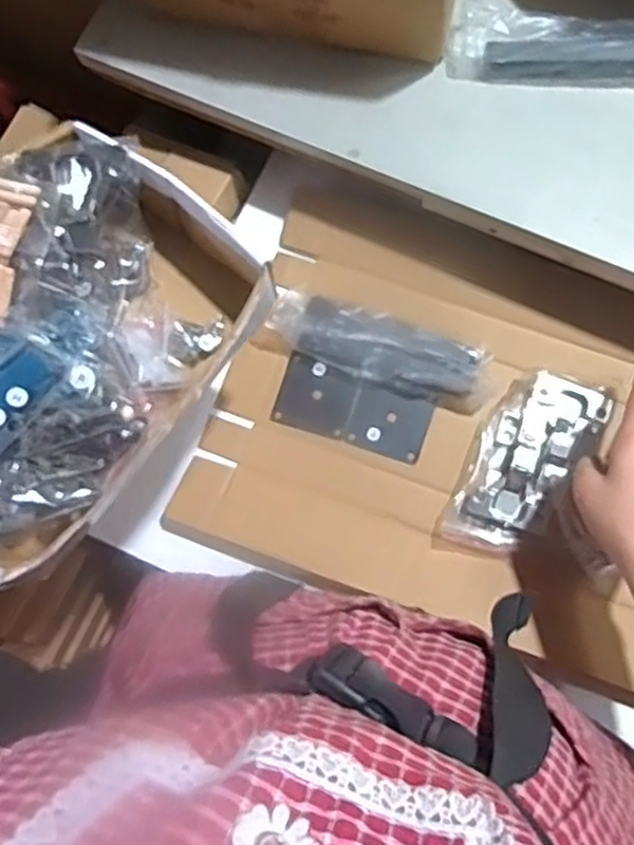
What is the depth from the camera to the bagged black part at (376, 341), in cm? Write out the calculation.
Edges: (271, 310), (481, 387)
Actual span across the view ≈ 18.1 cm
Apparent span = √((481 - 271)² + (387 - 310)²) = 224 px
Focal length ≈ 760 px
Depth = focal length · actual span / apparent span = 760 · 18.1 / 224 = 61.4 cm
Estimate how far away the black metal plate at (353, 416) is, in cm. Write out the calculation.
Edges: (280, 386), (427, 435)
Actual span across the view ≈ 12.6 cm
Apparent span = √((427 - 280)² + (435 - 386)²) = 155 px
Depth = focal length · actual span / apparent span = 760 · 12.6 / 155 = 61.8 cm
